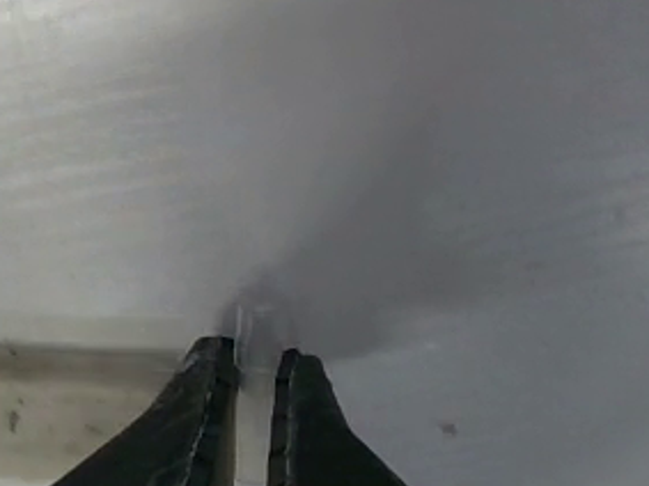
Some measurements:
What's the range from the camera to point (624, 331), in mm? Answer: Roughly 153 millimetres.
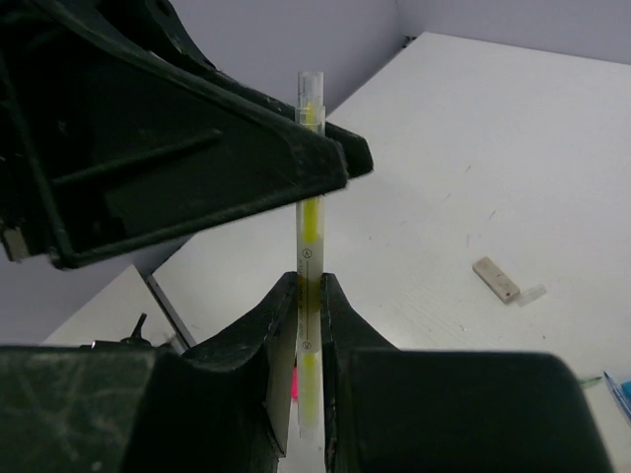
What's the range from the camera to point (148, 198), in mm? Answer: Roughly 116 millimetres.
